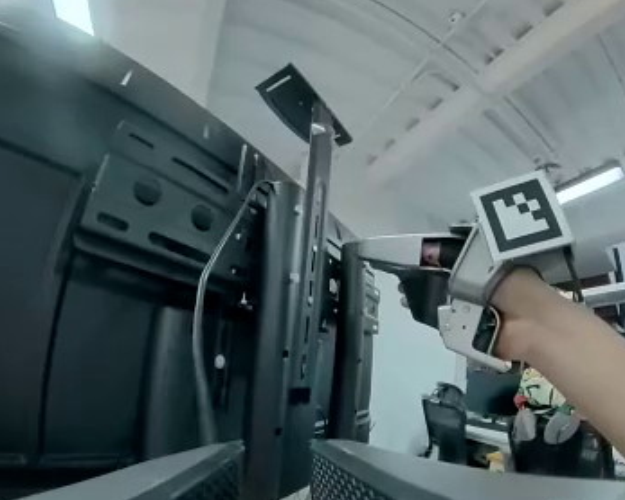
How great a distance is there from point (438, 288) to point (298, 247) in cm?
17.6

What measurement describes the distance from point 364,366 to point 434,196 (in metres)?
2.595

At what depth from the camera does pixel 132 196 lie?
231 millimetres

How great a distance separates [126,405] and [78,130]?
34.6 centimetres

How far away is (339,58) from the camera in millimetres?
1606

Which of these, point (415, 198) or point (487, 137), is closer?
point (487, 137)

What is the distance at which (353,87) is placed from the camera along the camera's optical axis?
1.806 m

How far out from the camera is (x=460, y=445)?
1530 mm

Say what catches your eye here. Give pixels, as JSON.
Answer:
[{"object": "thin cable", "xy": [197, 326]}]

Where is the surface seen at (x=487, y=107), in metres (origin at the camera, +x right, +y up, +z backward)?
(1.111, 0.940, -1.571)

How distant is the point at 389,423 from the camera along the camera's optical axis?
79.02 inches

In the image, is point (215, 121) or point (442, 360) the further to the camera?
point (442, 360)

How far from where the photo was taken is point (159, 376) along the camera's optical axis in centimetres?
26.9

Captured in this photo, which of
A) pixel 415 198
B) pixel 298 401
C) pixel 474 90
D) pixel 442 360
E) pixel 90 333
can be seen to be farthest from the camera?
pixel 415 198

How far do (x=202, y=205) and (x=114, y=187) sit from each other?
10.2cm

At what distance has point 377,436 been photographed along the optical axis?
1904 mm

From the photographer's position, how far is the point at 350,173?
2.583m

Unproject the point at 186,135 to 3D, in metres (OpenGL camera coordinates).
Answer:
(-0.197, 0.192, -0.408)
